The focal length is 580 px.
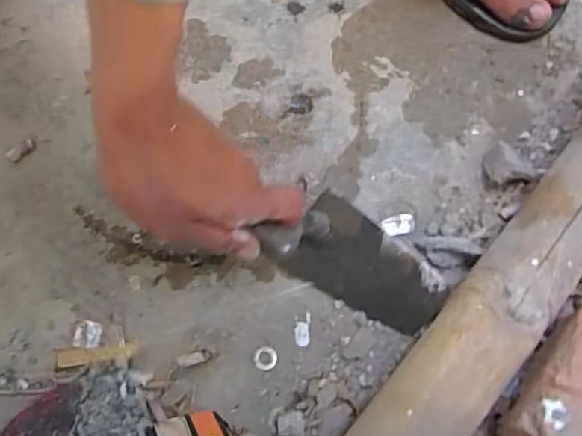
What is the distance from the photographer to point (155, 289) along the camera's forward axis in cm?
42.6

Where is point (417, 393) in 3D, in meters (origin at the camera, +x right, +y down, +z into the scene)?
(0.074, 0.105, 0.363)

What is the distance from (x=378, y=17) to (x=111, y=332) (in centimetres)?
35.0

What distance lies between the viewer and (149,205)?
304 millimetres

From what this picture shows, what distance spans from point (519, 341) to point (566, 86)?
242 millimetres

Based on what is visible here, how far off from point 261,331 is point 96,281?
128 mm

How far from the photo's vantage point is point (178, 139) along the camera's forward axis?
0.299 m

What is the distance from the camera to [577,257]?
0.402 metres

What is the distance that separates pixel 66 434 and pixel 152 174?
20.0 cm

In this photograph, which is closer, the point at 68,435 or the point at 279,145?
the point at 68,435

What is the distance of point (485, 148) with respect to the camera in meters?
0.482

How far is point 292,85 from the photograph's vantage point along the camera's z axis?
1.627 feet

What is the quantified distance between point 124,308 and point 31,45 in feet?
0.840

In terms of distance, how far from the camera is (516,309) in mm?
385

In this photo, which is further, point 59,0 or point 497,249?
point 59,0

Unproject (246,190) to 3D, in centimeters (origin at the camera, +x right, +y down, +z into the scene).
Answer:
(-2.5, -1.6, 33.2)

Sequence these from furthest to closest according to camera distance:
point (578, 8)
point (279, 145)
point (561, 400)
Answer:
point (578, 8)
point (279, 145)
point (561, 400)

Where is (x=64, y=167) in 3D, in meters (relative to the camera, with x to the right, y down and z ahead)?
(-0.183, -0.041, 0.455)

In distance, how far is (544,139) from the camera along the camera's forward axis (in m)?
0.486

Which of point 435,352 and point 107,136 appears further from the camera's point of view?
point 435,352

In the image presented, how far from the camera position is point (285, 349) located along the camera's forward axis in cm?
41.9

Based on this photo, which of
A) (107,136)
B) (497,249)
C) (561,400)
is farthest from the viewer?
(497,249)

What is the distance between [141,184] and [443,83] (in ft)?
1.008
